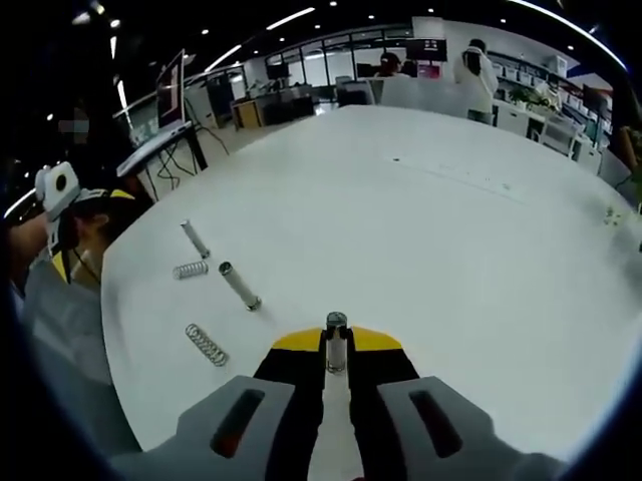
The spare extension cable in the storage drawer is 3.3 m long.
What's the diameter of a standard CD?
A standard CD is 120 mm across.
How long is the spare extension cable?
It's 3.3 m long.
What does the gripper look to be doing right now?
It seems to be picking up or placing a small metal cylindrical part at the white table.
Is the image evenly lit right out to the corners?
No, the corners go dark while the middle of the frame is bright.
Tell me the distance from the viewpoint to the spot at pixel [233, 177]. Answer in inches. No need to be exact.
17
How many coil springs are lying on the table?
There are two coil springs on the table.
